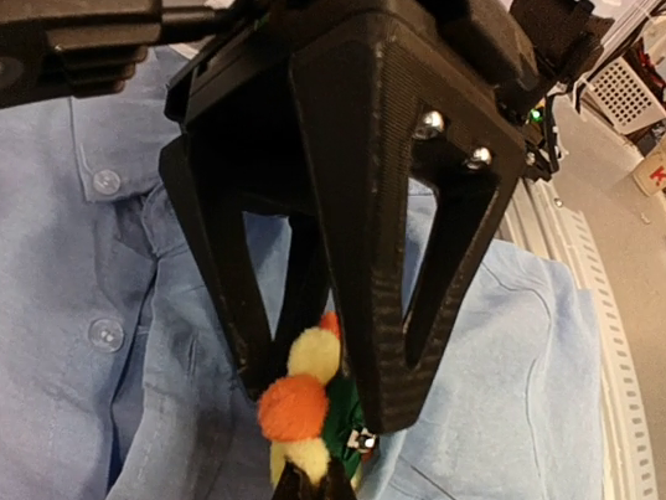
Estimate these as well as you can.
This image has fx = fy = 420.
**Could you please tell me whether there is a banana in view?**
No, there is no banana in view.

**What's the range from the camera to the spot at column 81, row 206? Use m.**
0.147 m.

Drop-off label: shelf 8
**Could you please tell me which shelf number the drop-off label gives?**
Shelf 8.

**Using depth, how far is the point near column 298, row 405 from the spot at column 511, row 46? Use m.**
Estimated: 0.093 m.

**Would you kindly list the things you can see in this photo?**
I can see a black gripper, a light blue buttoned garment, some fuzzy orange and yellow pom-poms, a white basket with holes and part of a box with a red letter on it.

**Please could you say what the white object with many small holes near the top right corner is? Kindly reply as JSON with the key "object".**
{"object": "basket"}

